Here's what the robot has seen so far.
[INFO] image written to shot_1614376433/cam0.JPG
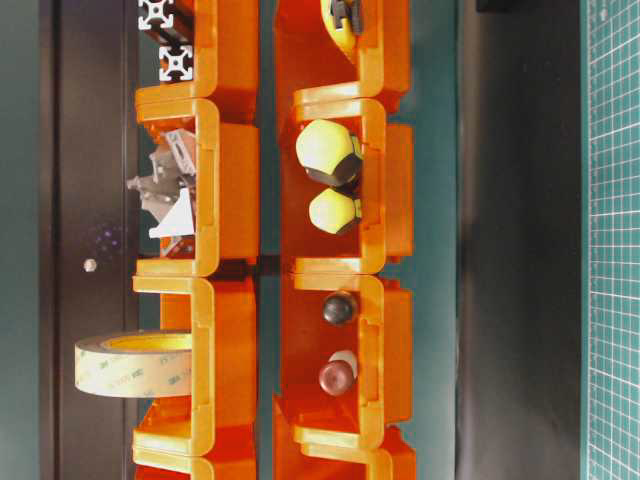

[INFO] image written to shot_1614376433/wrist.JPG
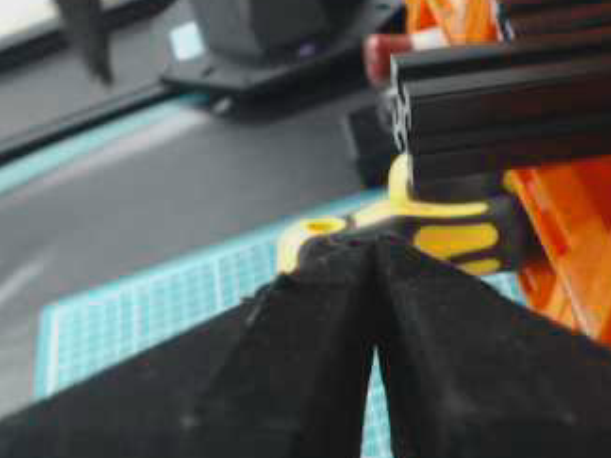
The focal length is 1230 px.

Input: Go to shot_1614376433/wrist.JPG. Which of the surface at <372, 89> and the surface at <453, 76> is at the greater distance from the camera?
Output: The surface at <372, 89>.
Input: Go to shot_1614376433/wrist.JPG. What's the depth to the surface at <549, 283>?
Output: 356 mm.
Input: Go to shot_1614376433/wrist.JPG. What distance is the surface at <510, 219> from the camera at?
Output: 353 mm.
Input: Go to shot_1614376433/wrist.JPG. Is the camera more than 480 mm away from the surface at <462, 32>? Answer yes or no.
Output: No.
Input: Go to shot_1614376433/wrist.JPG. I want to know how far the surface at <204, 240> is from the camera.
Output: 715 mm.
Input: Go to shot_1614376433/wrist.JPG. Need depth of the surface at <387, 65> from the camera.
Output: 452 mm.
